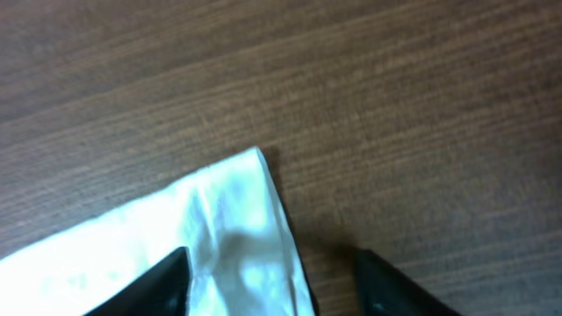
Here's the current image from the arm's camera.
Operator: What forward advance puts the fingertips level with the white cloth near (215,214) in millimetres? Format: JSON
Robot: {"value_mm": 21}
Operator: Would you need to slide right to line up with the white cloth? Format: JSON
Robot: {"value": false}
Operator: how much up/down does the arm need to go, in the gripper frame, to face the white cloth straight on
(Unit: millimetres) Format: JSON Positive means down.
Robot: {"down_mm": -3}
